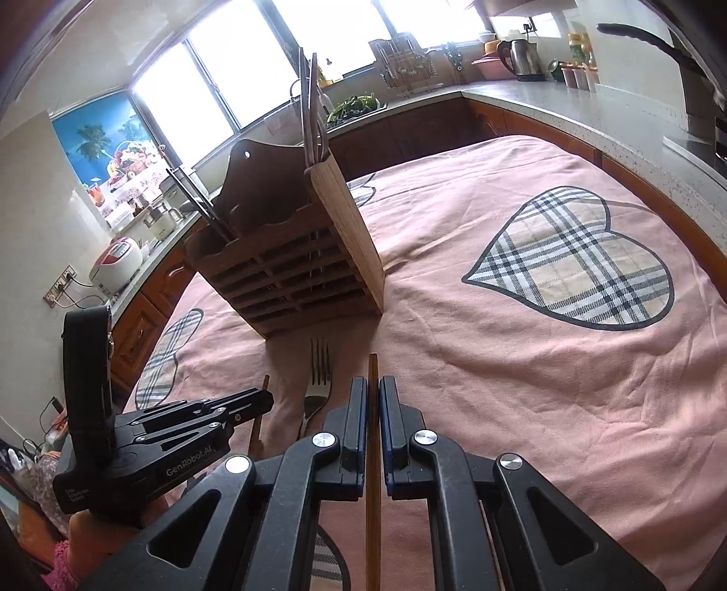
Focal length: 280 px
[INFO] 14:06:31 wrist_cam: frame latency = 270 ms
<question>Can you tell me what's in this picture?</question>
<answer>A black gripper holds a thin wooden stick over a pink-covered table with a fork and a brown wooden utensil holder, in a kitchen with counters and bright windows.</answer>
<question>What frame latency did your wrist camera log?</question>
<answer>270 ms</answer>
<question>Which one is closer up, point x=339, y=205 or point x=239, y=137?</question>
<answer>point x=339, y=205</answer>
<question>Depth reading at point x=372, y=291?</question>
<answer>around 23.8 cm</answer>
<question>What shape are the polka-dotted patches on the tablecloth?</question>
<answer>They're heart-shaped, but the pattern is plaid rather than polka dots.</answer>
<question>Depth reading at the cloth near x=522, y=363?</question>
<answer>around 16.1 cm</answer>
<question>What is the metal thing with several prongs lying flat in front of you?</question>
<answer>A fork</answer>
